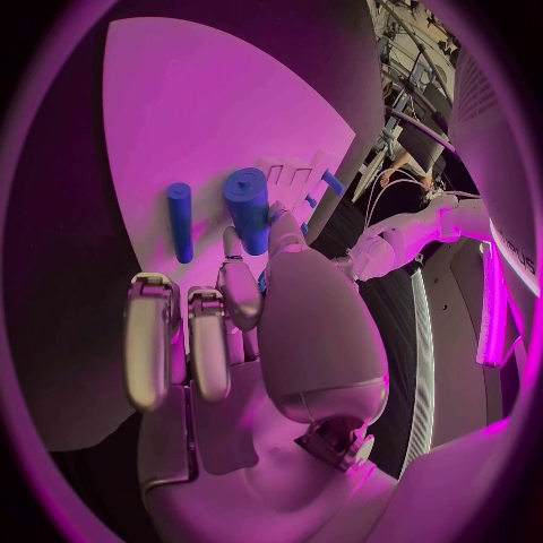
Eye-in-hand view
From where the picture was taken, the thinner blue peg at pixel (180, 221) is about 8.3 cm away.
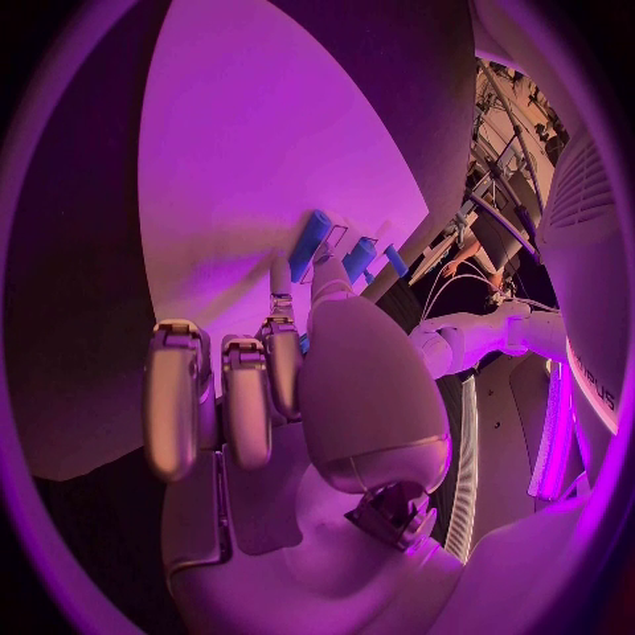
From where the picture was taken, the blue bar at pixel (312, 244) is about 12.4 cm away.
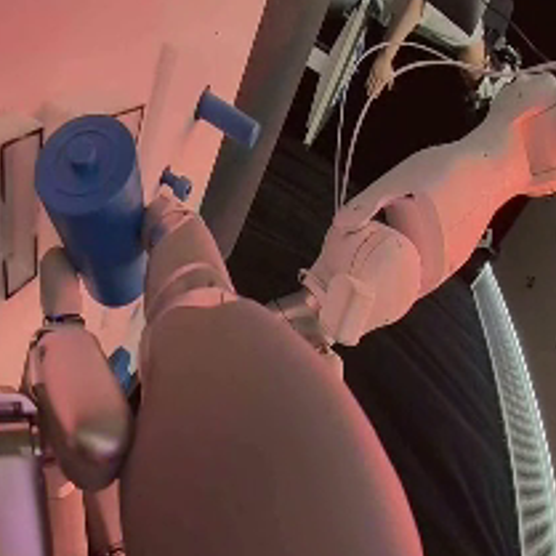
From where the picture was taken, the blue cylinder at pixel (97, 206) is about 9.3 cm away.
